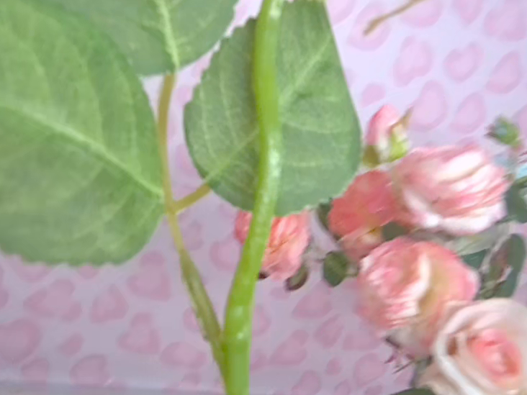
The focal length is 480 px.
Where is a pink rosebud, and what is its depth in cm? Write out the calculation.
Position in the image: (448, 180)
Endpoints: (397, 195), (508, 187)
Size in the image = sqrt((508 - 397)**2 + (195 - 187)**2) = 111 px
Real size ~ 6.6 cm
Depth = focal length * real size / size in the image = 480 * 6.6 / 111 = 28.5 cm
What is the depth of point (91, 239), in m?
0.079
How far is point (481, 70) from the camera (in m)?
0.711
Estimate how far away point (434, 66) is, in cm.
69.2
